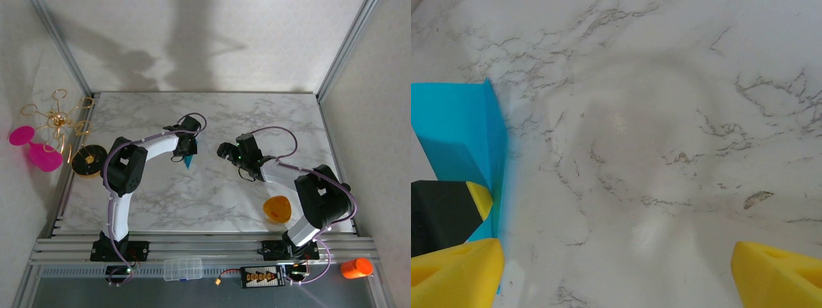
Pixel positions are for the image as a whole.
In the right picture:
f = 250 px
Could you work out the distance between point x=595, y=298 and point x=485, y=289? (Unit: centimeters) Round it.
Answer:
~10 cm
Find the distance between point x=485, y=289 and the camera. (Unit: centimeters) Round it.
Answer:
~8 cm
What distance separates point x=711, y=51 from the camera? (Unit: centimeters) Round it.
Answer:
~14 cm
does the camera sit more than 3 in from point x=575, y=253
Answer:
yes
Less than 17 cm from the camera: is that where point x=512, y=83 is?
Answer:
no
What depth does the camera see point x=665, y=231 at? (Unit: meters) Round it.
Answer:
~0.15 m
